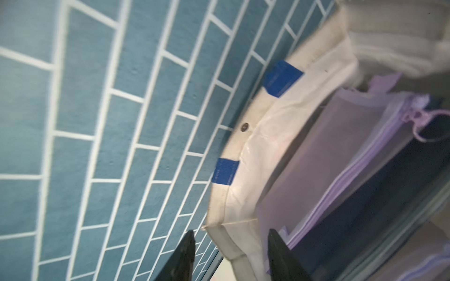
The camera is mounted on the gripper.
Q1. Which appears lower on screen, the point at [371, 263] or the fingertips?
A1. The point at [371, 263]

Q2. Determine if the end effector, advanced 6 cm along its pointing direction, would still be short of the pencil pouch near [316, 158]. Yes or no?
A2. Yes

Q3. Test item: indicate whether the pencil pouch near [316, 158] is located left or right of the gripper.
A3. right

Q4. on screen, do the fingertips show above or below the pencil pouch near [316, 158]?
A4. Below

